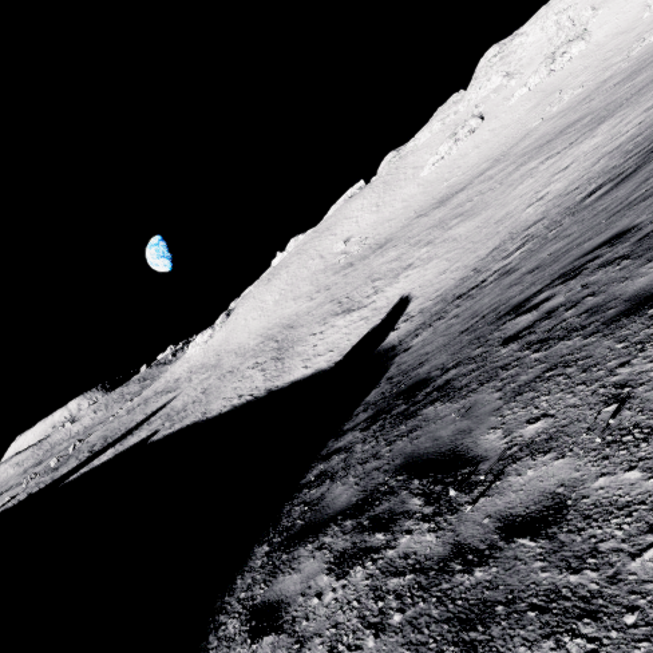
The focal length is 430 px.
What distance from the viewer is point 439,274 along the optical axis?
31.6m

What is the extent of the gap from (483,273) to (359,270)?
3445cm

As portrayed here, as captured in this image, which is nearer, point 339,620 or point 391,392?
point 339,620

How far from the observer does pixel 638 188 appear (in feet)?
34.8

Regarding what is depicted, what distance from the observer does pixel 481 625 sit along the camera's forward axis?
7.35 ft

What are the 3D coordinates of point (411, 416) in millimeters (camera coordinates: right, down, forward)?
(1194, 1267, 6280)

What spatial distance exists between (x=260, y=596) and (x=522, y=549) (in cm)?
260

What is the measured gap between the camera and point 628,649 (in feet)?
5.74

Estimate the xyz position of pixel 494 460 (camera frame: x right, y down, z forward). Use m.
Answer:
(1.29, 1.03, 3.47)

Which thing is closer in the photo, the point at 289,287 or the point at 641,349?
the point at 641,349

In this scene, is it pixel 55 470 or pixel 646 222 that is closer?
pixel 646 222

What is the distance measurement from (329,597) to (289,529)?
209 centimetres

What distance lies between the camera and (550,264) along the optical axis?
1009cm

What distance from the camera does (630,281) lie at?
501cm

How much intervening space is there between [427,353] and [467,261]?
18352 millimetres

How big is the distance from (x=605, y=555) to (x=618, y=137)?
2655 centimetres

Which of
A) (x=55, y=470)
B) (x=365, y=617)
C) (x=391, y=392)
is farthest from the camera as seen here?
(x=55, y=470)

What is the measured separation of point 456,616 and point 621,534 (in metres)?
0.91

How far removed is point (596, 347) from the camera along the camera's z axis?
13.1ft

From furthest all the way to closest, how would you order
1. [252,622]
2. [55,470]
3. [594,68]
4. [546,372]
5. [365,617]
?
[55,470]
[594,68]
[546,372]
[252,622]
[365,617]

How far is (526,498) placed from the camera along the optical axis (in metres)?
2.86

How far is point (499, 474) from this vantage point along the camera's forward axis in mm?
3275

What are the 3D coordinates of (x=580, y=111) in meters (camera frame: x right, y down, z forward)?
(25.01, -21.40, 43.07)
